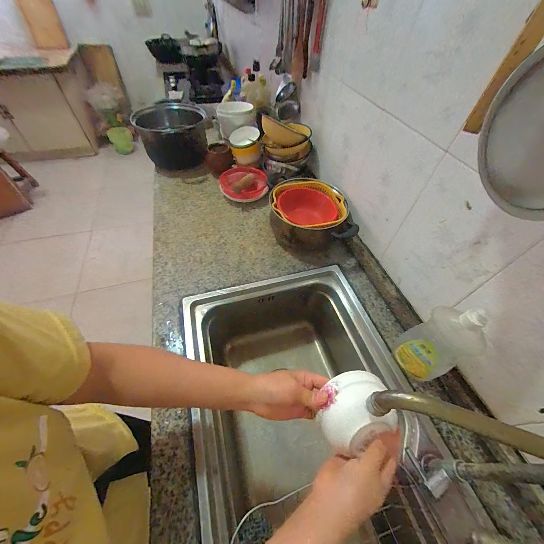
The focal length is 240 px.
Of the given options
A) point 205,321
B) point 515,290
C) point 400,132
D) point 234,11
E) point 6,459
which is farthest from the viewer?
point 234,11

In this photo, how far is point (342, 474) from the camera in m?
0.279

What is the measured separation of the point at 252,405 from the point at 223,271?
1.393 ft

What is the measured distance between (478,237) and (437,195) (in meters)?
0.108

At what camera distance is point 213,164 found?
3.466 ft

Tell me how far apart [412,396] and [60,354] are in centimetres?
36.0

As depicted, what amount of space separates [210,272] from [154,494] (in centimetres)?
47.2

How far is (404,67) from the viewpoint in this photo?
446 millimetres

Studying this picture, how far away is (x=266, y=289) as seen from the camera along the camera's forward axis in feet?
2.167

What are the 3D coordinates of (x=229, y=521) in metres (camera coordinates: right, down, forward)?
(-0.069, 0.407, 0.388)

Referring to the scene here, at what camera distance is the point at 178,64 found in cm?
202.2

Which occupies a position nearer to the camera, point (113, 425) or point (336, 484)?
point (336, 484)

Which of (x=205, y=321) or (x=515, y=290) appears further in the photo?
(x=205, y=321)

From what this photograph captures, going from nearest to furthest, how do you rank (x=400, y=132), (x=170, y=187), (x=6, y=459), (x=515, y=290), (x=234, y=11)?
(x=6, y=459), (x=515, y=290), (x=400, y=132), (x=170, y=187), (x=234, y=11)

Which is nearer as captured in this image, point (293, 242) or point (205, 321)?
point (205, 321)

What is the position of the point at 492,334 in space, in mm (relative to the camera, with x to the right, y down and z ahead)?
(380, 109, 412)

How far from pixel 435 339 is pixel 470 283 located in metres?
0.119

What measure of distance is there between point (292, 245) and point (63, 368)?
601 millimetres

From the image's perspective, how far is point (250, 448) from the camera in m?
0.626

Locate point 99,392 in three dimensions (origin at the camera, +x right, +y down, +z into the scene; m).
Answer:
(-0.213, 0.148, 0.294)

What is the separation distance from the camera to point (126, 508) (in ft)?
1.030

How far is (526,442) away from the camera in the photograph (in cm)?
20.9

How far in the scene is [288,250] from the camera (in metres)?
0.748
